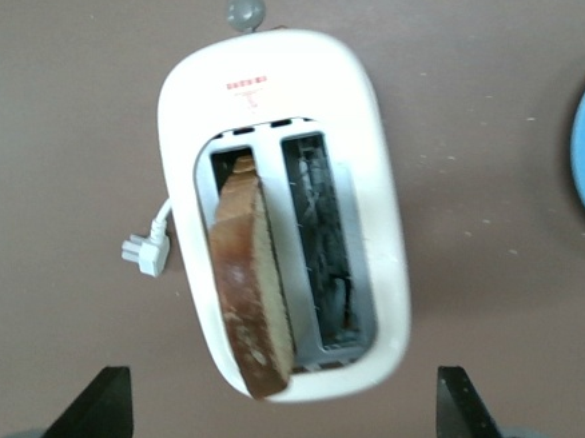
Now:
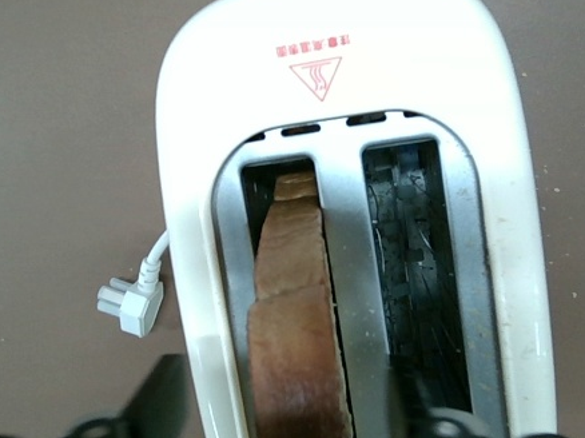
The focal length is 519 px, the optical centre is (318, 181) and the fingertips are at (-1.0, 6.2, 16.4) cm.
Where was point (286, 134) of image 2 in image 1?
[235, 133]
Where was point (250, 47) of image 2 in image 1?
[211, 83]
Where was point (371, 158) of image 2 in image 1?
[296, 145]
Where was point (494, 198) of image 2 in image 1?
[357, 166]
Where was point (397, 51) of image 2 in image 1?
[295, 83]
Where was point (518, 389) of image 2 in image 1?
[378, 278]
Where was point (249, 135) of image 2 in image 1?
[213, 135]
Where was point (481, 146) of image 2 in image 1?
[348, 136]
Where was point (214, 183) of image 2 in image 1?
[194, 164]
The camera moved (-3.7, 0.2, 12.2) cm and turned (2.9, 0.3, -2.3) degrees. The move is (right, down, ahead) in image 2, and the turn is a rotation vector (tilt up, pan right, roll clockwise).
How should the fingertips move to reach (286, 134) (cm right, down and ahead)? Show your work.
Same point in image 1: (235, 133)
Lens distortion: small
Corrected for the turn = (235, 133) rotated by (-2.9, -0.3, 2.3) degrees = (234, 156)
Disparity in x = 234 − 286 = -52 px
Pixels from centre = 234 − 318 = -84 px
Depth = (focal length × move right − pixels from centre × move ahead) / disparity = (519 × (-3.7) − (-84) × 12.2) / (-52) = (-1920.3 − (-1024.8)) / (-52) = -895.5 / (-52) = 17.2 cm
Right of the camera = (x − centre x) × depth / focal length = (286 − 318) × 17.2 / 519 = -1.1 cm
Down from the camera = (y − centre y) × depth / focal length = (134 − 181) × 17.2 / 519 = -1.6 cm
Offset = (right, down, depth) − fingertips = (-1.1, -1.6, 17.2) − (-1.0, 6.2, 16.4) = (-0.1, -7.8, 0.8) cm
Would closing now pinch that exact spot? no
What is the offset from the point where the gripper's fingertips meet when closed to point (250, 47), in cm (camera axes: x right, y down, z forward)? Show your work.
Same point in image 1: (211, 83)
Lens distortion: small
Corrected for the turn = (211, 83) rotated by (-2.9, -0.3, 2.3) degrees = (213, 106)
Disparity in y = 106 − 47 = 59 px
Pixels from centre = 106 − 181 = -75 px
Depth = (focal length × move down − pixels from centre × move ahead) / disparity = (519 × 0.2 − (-75) × 12.2) / 59 = (103.8 − (-915)) / 59 = 1018.8 / 59 = 17.3 cm
Right of the camera = (x − centre x) × depth / focal length = (250 − 318) × 17.3 / 519 = -2.3 cm
Down from the camera = (y − centre y) × depth / focal length = (47 − 181) × 17.3 / 519 = -4.5 cm
Offset = (right, down, depth) − fingertips = (-2.3, -4.5, 17.3) − (-1.0, 6.2, 16.4) = (-1.3, -10.7, 0.9) cm
Would closing now pinch that exact spot? no
